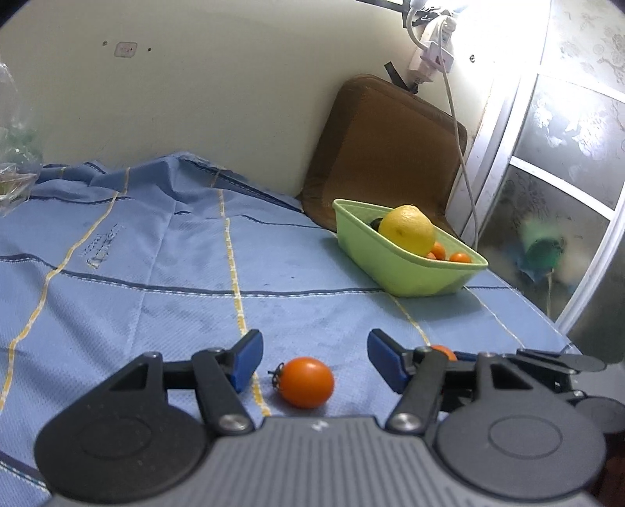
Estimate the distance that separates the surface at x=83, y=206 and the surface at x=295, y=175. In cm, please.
35.0
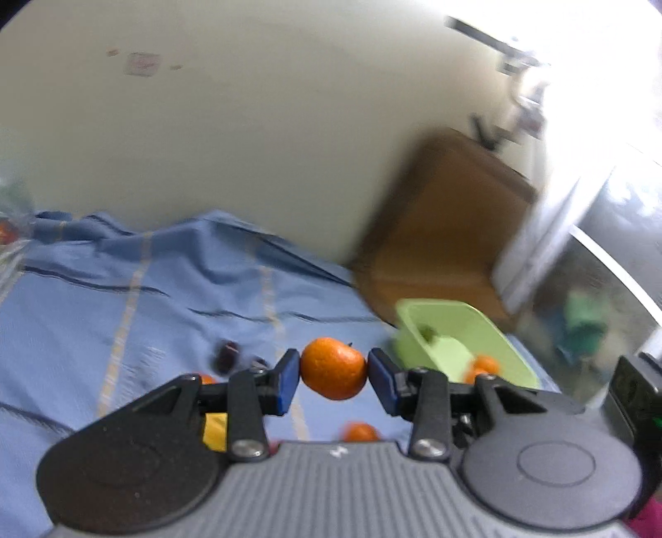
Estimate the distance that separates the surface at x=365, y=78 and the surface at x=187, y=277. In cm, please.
30.9
